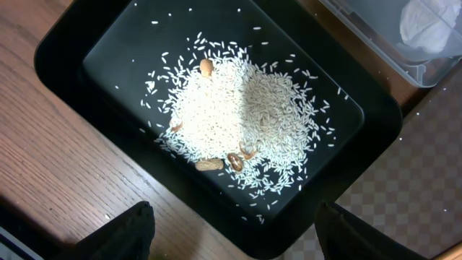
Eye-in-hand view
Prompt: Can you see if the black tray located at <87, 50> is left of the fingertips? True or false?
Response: true

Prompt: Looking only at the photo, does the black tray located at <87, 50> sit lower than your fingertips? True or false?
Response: false

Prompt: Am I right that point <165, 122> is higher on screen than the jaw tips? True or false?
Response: true

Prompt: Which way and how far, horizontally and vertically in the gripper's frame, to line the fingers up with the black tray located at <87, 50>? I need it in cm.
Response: left: 13.8 and up: 4.3

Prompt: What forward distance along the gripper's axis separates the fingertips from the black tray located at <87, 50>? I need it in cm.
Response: 16.1

